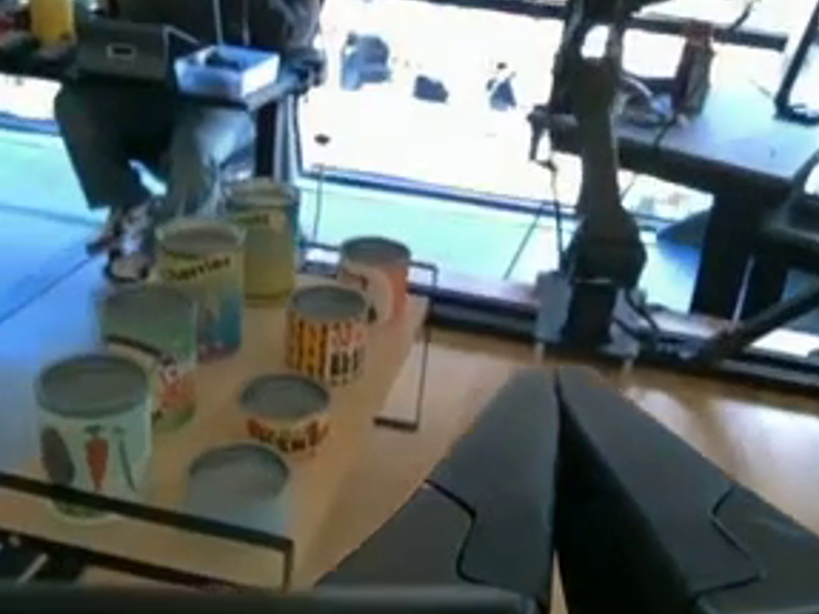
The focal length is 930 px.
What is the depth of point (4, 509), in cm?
53.8
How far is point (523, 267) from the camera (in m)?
3.25
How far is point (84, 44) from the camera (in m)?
2.31
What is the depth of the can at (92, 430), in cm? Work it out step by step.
Physical span ~ 8.0 cm
Edge pixels: (92, 355), (92, 492)
Apparent span = 492 - 355 = 137 px
Distance = focal length * physical span / apparent span = 930 * 8.0 / 137 = 54.3 cm
